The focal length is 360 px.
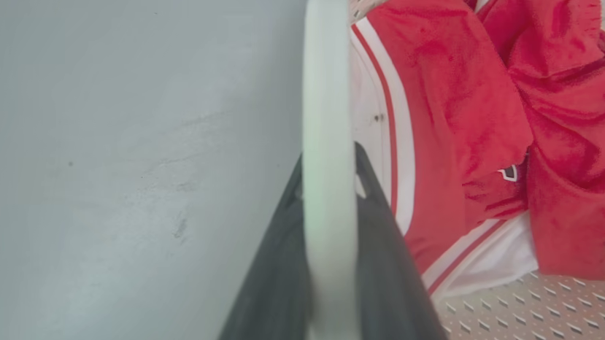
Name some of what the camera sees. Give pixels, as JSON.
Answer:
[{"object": "white handle", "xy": [323, 60]}]

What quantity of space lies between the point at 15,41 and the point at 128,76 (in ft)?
0.203

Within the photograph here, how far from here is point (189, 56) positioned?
226 mm

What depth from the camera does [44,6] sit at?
0.211m

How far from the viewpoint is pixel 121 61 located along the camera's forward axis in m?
0.224

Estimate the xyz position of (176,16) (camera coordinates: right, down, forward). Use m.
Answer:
(-0.079, -0.096, 0.224)

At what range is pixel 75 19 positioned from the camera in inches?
8.49

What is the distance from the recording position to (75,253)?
0.238 meters

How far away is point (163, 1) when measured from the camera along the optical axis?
0.729 ft

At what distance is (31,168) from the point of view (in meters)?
0.228

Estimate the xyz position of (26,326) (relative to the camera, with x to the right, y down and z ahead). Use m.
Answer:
(-0.169, 0.096, 0.242)

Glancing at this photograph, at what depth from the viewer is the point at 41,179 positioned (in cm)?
23.0

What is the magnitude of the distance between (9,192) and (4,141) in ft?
0.103
